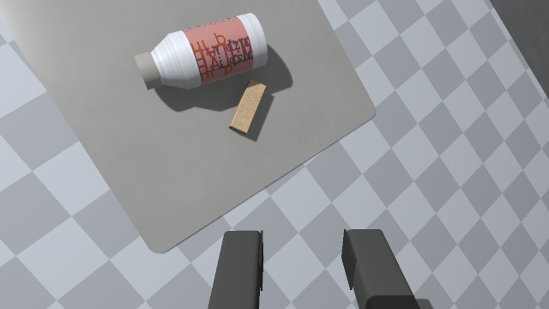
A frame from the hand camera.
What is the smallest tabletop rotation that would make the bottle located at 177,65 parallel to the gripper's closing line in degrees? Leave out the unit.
22
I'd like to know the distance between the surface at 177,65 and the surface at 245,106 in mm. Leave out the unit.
75
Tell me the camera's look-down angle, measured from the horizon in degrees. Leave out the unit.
73
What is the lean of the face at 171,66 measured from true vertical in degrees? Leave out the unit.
54
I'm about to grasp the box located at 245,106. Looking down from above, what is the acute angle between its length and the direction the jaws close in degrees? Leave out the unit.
67
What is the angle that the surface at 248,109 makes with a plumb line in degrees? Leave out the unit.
90
